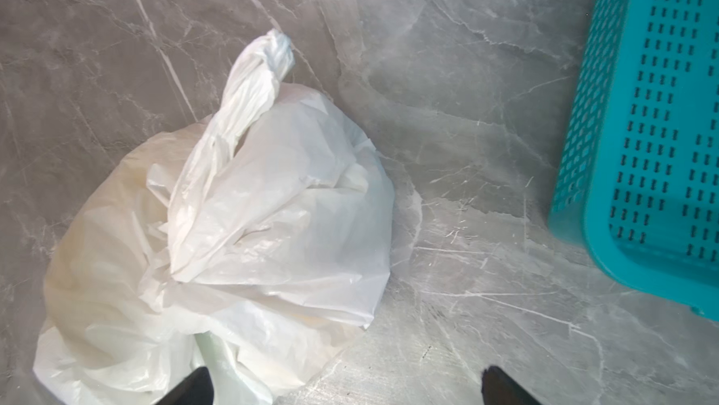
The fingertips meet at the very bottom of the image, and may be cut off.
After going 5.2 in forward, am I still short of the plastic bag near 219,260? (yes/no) No
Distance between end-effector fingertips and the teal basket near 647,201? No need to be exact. About 31 cm
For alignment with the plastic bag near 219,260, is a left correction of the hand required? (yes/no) Yes
